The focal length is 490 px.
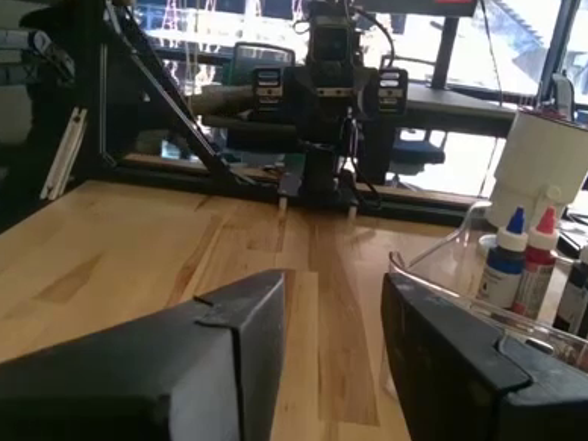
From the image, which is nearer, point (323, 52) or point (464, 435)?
point (464, 435)

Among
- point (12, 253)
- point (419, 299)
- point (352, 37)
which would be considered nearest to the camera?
point (419, 299)

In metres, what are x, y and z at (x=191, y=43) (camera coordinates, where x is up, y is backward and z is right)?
(1.195, -3.274, -0.689)

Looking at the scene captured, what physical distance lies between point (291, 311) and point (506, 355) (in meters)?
0.41

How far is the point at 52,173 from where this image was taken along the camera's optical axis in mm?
679

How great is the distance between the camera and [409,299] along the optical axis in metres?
0.09

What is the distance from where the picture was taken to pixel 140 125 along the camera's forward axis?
2.604 feet

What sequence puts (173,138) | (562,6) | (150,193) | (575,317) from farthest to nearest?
(562,6), (173,138), (150,193), (575,317)

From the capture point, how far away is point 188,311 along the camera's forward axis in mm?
81

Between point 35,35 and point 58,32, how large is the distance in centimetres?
3.2

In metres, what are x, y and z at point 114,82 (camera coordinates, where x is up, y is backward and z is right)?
(0.208, -0.734, -0.271)

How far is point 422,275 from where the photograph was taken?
58.6 centimetres

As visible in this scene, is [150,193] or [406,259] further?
[150,193]

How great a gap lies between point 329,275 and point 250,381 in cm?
49.2

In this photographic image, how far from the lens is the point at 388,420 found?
0.35 metres

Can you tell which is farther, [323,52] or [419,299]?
[323,52]

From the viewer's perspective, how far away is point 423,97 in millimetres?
1241

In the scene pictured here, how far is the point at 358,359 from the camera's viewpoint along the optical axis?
416 mm

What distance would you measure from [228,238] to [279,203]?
163mm

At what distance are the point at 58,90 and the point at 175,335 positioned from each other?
31.03 inches

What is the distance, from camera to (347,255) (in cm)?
61.7

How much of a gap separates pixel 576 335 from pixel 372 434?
0.23m

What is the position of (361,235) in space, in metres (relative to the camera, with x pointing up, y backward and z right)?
(-0.021, -0.685, 0.093)
